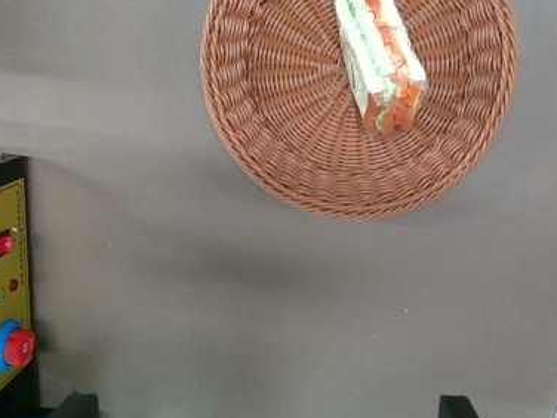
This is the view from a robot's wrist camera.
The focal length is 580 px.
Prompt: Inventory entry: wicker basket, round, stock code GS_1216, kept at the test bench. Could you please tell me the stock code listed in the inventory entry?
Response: The stock code listed is GS_1216.

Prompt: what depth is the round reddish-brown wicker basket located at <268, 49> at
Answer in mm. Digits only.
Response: 580

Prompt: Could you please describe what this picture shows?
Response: A clear-wrapped item that looks like a sandwich lies in a round woven basket on a grey surface, with part of a yellow panel with a red button at the left edge.

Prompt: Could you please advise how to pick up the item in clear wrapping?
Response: Gently, without squeezing it.

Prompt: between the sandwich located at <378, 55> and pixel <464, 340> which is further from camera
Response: pixel <464, 340>

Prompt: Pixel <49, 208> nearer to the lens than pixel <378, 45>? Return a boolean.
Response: false

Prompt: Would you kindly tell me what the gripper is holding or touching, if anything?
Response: The gripper doesn't appear to be holding or touching anything.

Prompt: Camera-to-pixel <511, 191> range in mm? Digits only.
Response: 597

